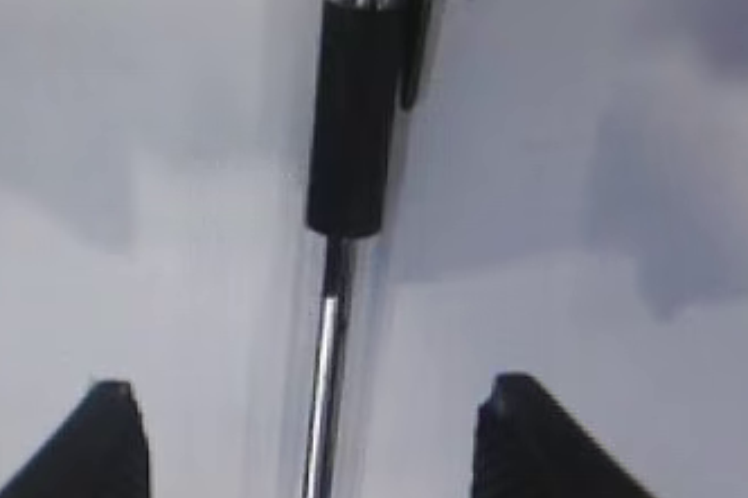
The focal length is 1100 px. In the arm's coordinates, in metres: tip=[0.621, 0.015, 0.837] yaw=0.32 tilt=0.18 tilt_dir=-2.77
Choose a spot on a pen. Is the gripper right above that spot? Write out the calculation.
Pen: at (354, 109)
Spot straight below the gripper: (342, 260)
Gap right in the picture ≈ 0.002 m
Gap up in the picture ≈ 0.025 m
Picture right, in the arm's axes = (cos(yaw), sin(yaw)) = (cos(0.32), sin(0.32)) = (0.949, 0.315)
Picture up, in the arm's axes = (-sin(yaw), cos(yaw)) = (-0.315, 0.949)
Move = gap right · picture right + gap up · picture up = 0.002 · (0.949, 0.315) + 0.025 · (-0.315, 0.949) = (-0.006, 0.024) m
Target = tip + move = (0.621, 0.015) + (-0.006, 0.024) = (0.615, 0.039) m
Distance to move = √((-0.006)² + 0.024²) = 0.025 m
Lined up (within 0.02 m)? 0.025 ≥ 0.02, so no
